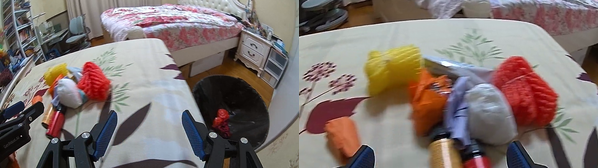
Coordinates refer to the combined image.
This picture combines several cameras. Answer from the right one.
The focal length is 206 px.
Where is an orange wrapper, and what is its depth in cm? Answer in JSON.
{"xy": [428, 99], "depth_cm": 18.1}
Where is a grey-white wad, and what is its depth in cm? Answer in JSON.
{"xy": [490, 114], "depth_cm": 15.9}
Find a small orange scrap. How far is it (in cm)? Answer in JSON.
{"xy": [342, 137], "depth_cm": 17.0}
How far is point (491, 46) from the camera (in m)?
0.329
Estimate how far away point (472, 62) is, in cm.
29.0
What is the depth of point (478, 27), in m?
0.391
